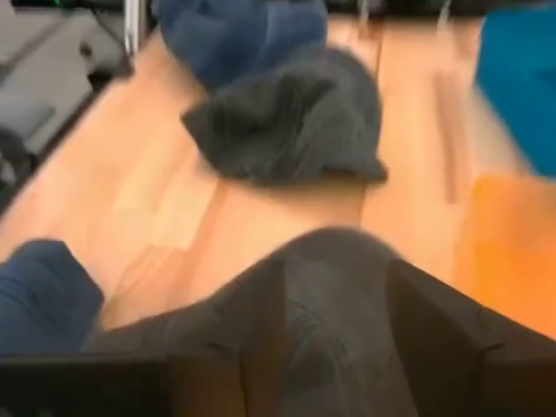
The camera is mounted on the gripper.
fingertips to the grey hat at 285,129, forward component along the gripper's pointing direction only, in mm? Answer: 264 mm
L/R offset to the grey hat at 285,129 from the tips, in mm? Answer: left by 30 mm
Find the gripper-frame vertical offset from the pointing axis to the grey hat at 285,129. Answer in mm. Answer: up by 4 mm
